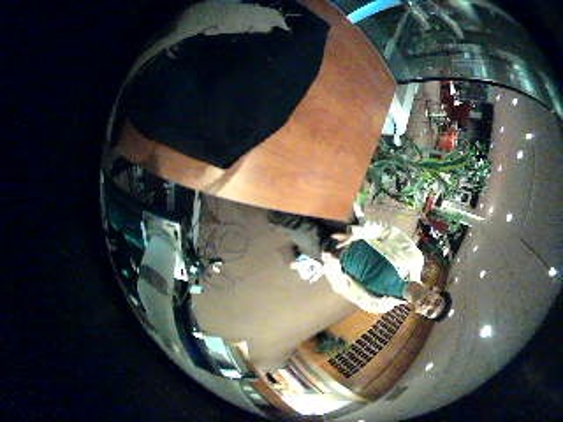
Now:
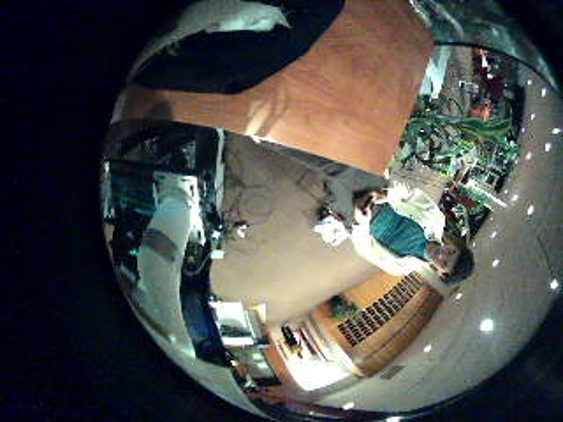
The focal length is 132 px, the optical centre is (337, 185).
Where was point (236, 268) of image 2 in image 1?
[215, 304]
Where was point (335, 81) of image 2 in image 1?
[296, 148]
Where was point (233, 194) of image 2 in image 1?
[208, 230]
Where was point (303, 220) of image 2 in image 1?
[278, 257]
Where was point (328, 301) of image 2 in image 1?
[313, 338]
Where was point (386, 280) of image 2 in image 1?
[371, 314]
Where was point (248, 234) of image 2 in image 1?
[224, 271]
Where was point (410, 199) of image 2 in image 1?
[381, 233]
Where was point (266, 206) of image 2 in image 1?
[241, 243]
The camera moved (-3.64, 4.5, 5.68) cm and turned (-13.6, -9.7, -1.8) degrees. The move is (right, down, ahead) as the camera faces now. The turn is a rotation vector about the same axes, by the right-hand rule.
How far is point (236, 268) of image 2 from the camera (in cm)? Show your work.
Match in image 1: (215, 304)
Lens distortion: too large to triangulate
Depth by eye ≈ 112.7 cm
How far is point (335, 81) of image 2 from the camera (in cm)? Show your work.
Match in image 1: (296, 148)
Lens distortion: too large to triangulate
Depth by eye ≈ 20.8 cm
